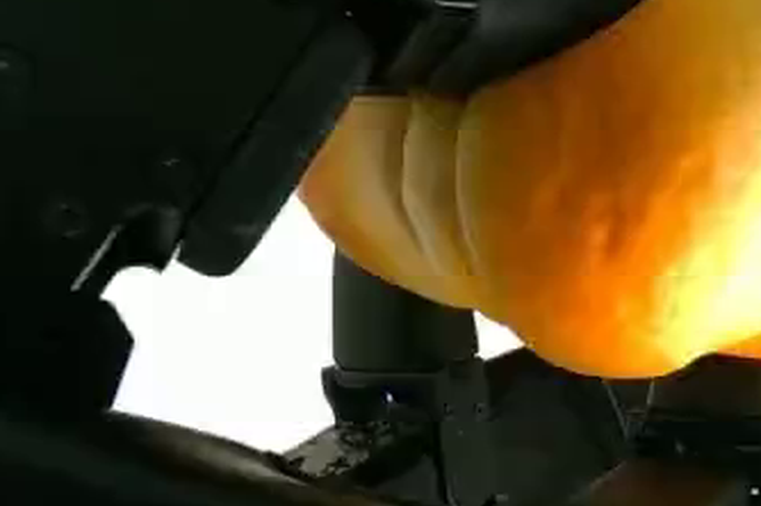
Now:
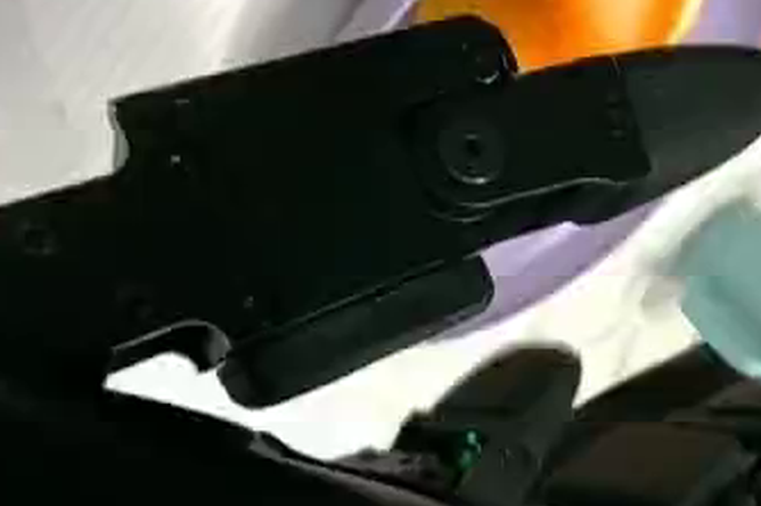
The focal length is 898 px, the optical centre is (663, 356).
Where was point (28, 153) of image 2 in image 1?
out of view
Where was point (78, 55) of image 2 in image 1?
out of view
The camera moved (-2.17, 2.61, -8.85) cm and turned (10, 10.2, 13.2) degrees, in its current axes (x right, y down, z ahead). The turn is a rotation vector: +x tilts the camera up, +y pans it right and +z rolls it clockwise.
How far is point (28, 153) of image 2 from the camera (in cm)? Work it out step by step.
Match in image 1: out of view, so can't triangulate
Depth by eye: about 19.7 cm
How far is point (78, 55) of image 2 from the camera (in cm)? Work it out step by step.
Match in image 1: out of view, so can't triangulate
Depth by eye: about 19.0 cm
